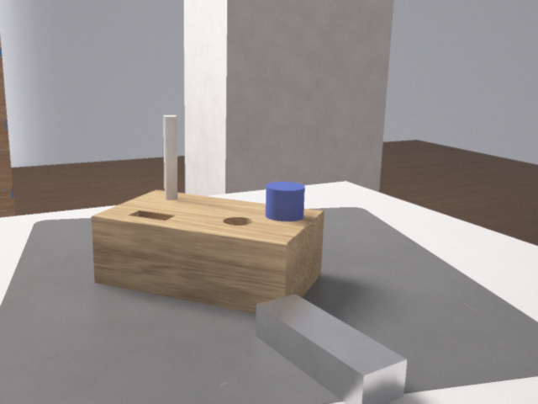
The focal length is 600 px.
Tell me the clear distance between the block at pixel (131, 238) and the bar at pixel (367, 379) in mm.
7 millimeters
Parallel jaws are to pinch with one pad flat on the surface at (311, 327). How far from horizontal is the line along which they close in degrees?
90 deg
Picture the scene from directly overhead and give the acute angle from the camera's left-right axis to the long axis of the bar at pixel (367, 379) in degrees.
56 deg
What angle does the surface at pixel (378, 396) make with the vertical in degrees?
0 deg
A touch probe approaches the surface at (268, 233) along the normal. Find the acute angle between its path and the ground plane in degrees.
90 deg
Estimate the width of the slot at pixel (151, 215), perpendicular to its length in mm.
11 millimeters
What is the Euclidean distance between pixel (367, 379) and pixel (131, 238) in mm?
150 millimeters
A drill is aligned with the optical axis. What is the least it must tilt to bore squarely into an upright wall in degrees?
15 deg
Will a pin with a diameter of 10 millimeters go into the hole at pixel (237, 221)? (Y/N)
Y
